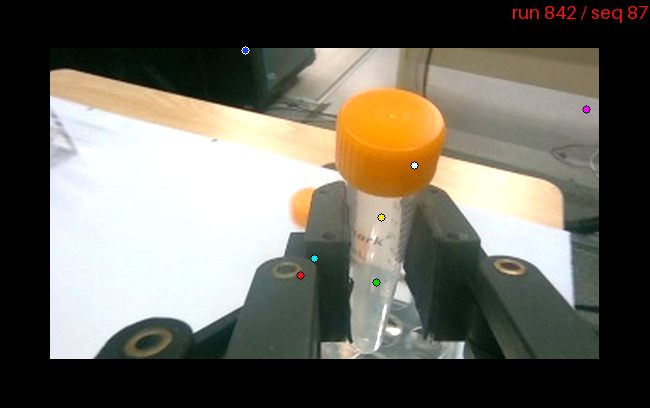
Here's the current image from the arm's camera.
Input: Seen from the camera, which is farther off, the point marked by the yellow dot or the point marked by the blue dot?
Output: Of the pair the point marked by the yellow dot and the point marked by the blue dot, the one farther out is the point marked by the blue dot.
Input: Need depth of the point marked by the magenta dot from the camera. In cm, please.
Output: From the viewpoint of this photo, the point marked by the magenta dot is 183.3 centimetres away.
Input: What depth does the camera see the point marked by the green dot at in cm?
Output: In camera coordinates, the point marked by the green dot has a depth of 9.5 centimetres.
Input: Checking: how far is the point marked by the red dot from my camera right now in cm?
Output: The distance from the camera to the point marked by the red dot is 7.1 centimetres.
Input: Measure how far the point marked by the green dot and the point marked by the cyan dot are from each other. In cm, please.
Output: The actual distance between the point marked by the green dot and the point marked by the cyan dot is close to 2.6 centimetres.
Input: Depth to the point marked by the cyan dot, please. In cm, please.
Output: The depth at the point marked by the cyan dot is 7.7 centimetres.
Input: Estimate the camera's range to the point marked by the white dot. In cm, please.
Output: From where the picture was taken, the point marked by the white dot is about 6.1 centimetres away.
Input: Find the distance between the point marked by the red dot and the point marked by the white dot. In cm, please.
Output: A straight line from the point marked by the red dot to the point marked by the white dot would be 3.0 centimetres long.
